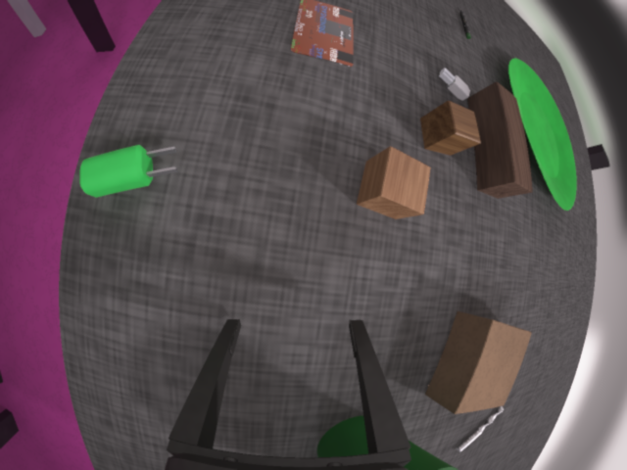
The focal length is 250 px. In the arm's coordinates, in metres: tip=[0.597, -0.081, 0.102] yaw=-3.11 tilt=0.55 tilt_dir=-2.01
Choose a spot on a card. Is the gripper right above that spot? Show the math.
Card: at (323, 32)
Where the gripper would land: (289, 317)
Gap right in the image ≈ 0.027 m
Gap up in the image ≈ 0.232 m
Image right, in the arm's axes = (cos(yaw), sin(yaw)) = (cos(-3.11), sin(-3.11)) = (-1.000, -0.032)
Image up, in the arm's axes = (-sin(yaw), cos(yaw)) = (0.032, -1.000)
Move = gap right × image right + gap up × image up = 0.027 × (-1.000, -0.032) + 0.232 × (0.032, -1.000) = (-0.020, -0.233) m
Goal = tip + move = (0.597, -0.081) + (-0.020, -0.233) = (0.577, -0.314) m
Length of the move = √((-0.020)² + (-0.233)²) = 0.234 m
Lined up (within 0.02 m)? 0.234 ≥ 0.02, so no
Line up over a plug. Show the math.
Plug: at (120, 170)
Where the gripper would land: (289, 317)
Gap right in the image ≈ -0.101 m
Gap up in the image ≈ 0.086 m
Image right, in the arm's axes = (cos(yaw), sin(yaw)) = (cos(-3.11), sin(-3.11)) = (-1.000, -0.032)
Image up, in the arm's axes = (-sin(yaw), cos(yaw)) = (0.032, -1.000)
Move = gap right × image right + gap up × image up = -0.101 × (-1.000, -0.032) + 0.086 × (0.032, -1.000) = (0.104, -0.083) m
Goal = tip + move = (0.597, -0.081) + (0.104, -0.083) = (0.701, -0.164) m
Length of the move = √(0.104² + (-0.083)²) = 0.133 m
Lined up already (within 0.02 m)? 0.133 ≥ 0.02, so no
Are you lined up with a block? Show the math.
Block: at (450, 128)
Where the gripper would land: (289, 317)
Gap right in the image ≈ 0.115 m
Gap up in the image ≈ 0.133 m
Image right, in the arm's axes = (cos(yaw), sin(yaw)) = (cos(-3.11), sin(-3.11)) = (-1.000, -0.032)
Image up, in the arm's axes = (-sin(yaw), cos(yaw)) = (0.032, -1.000)
Move = gap right × image right + gap up × image up = 0.115 × (-1.000, -0.032) + 0.133 × (0.032, -1.000) = (-0.111, -0.137) m
Goal = tip + move = (0.597, -0.081) + (-0.111, -0.137) = (0.486, -0.218) m
Length of the move = √((-0.111)² + (-0.137)²) = 0.176 m
Lined up (within 0.02 m)? 0.176 ≥ 0.02, so no
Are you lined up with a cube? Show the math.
Cube: at (394, 184)
Where the gripper would land: (289, 317)
Gap right in the image ≈ 0.058 m
Gap up in the image ≈ 0.082 m
Image right, in the arm's axes = (cos(yaw), sin(yaw)) = (cos(-3.11), sin(-3.11)) = (-1.000, -0.032)
Image up, in the arm's axes = (-sin(yaw), cos(yaw)) = (0.032, -1.000)
Move = gap right × image right + gap up × image up = 0.058 × (-1.000, -0.032) + 0.082 × (0.032, -1.000) = (-0.055, -0.084) m
Goal = tip + move = (0.597, -0.081) + (-0.055, -0.084) = (0.542, -0.165) m
Length of the move = √((-0.055)² + (-0.084)²) = 0.100 m
Lined up (within 0.02 m)? 0.100 ≥ 0.02, so no
